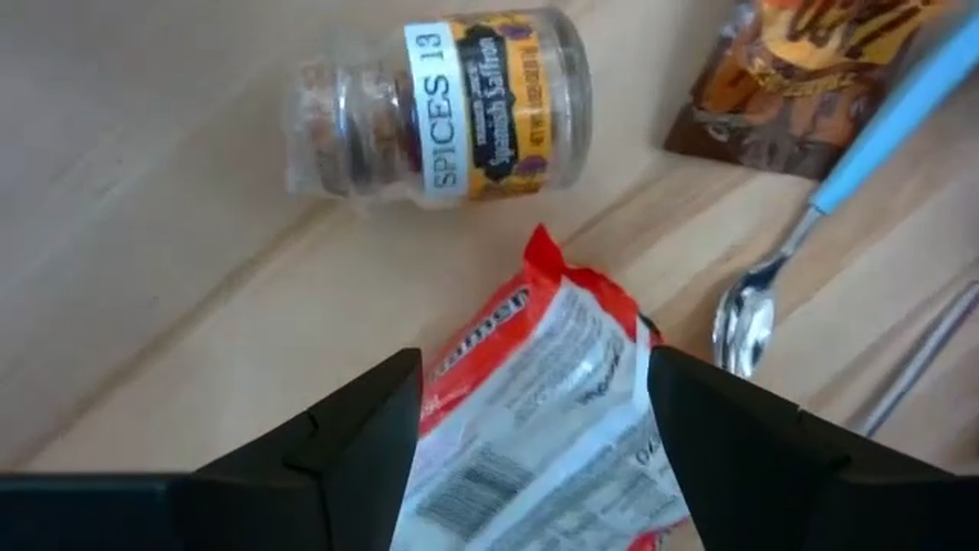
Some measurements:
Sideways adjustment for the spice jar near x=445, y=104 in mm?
Left by 19 millimeters.
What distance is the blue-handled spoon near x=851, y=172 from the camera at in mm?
Approximately 163 millimeters.
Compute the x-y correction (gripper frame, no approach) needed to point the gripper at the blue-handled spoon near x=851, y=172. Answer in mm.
Right by 108 millimeters, then up by 33 millimeters.
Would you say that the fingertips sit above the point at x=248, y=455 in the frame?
Yes.
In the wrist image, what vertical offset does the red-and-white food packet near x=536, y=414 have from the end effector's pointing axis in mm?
Down by 25 millimeters.
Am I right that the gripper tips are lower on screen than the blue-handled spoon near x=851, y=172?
Yes.
